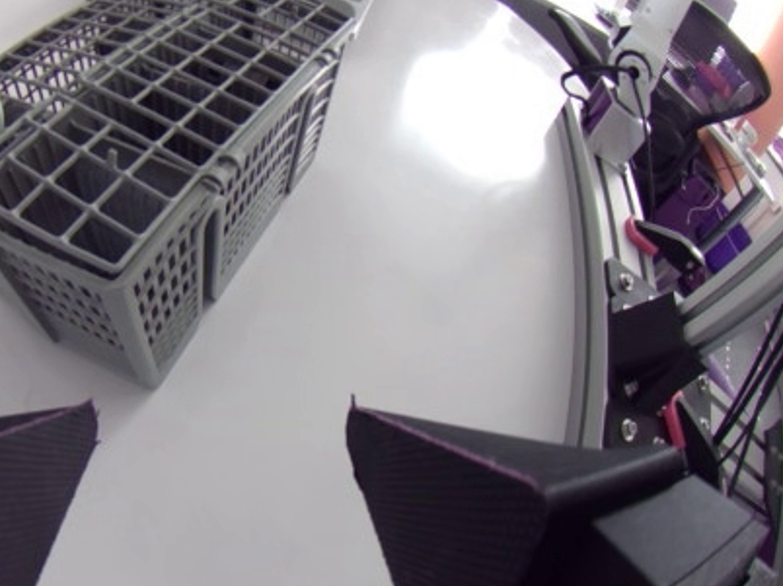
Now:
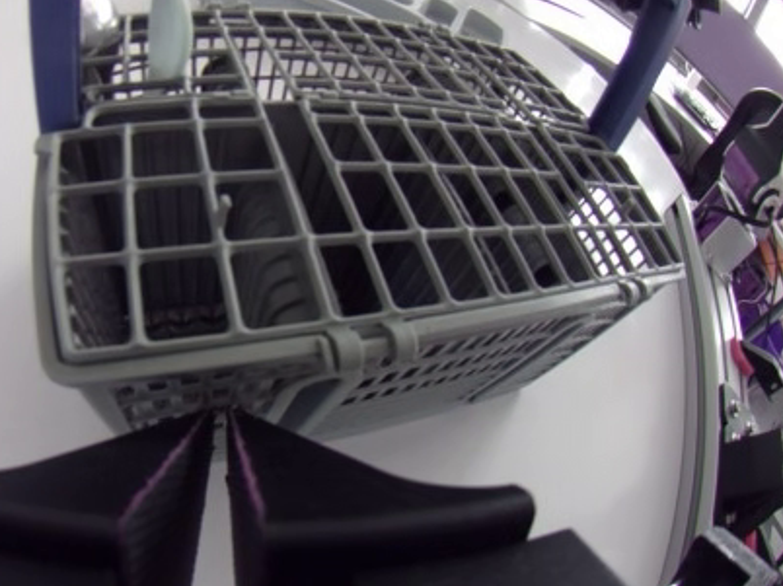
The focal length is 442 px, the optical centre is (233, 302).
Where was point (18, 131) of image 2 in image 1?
out of view
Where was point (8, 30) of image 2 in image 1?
out of view
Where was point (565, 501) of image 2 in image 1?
[412, 369]
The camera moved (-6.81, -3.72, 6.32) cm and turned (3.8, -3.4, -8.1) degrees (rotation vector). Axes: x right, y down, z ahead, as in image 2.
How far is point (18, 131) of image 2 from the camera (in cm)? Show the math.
In image 1: out of view, so can't triangulate
Depth ≈ 28.0 cm
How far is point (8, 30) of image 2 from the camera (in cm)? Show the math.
In image 1: out of view, so can't triangulate
Depth ≈ 37.5 cm
